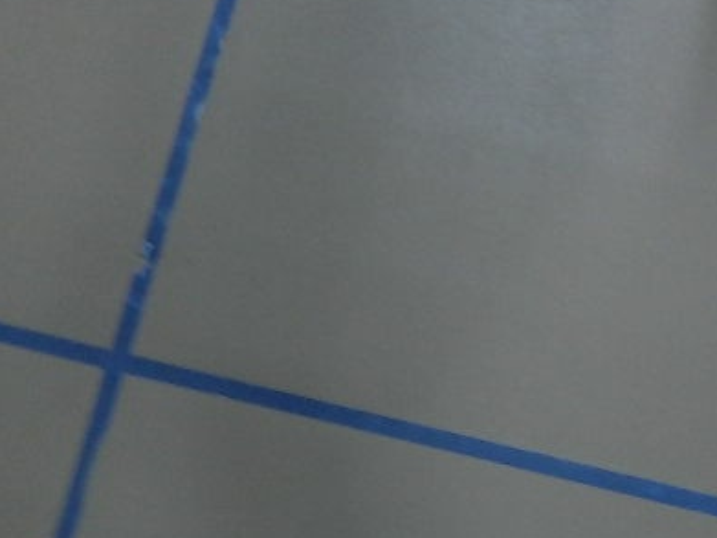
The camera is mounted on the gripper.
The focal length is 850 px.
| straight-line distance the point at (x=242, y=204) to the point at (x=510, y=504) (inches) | 8.0 |
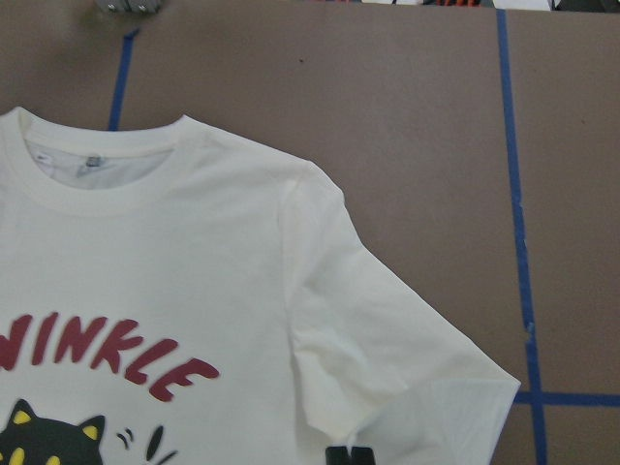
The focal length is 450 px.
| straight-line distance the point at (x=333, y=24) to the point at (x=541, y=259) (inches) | 12.6 |
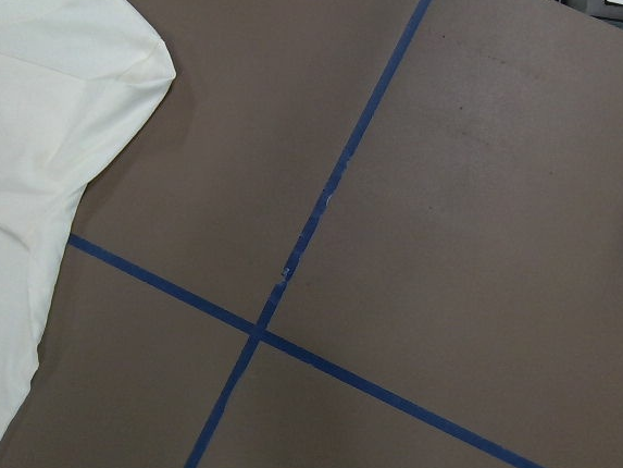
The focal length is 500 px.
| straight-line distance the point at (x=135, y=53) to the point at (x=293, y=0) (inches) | 6.3 |
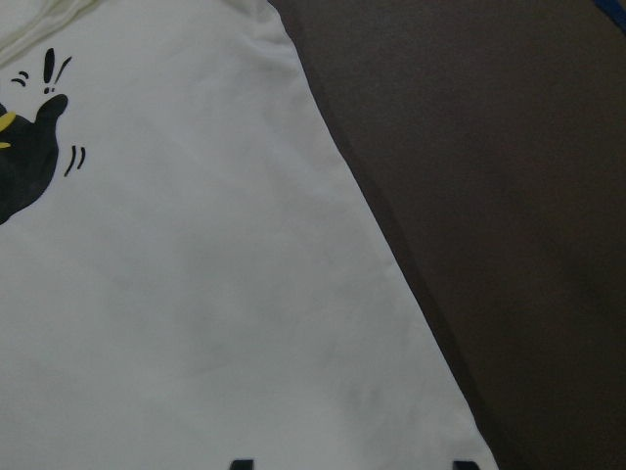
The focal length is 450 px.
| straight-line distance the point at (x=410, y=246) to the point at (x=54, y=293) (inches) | 8.3 |
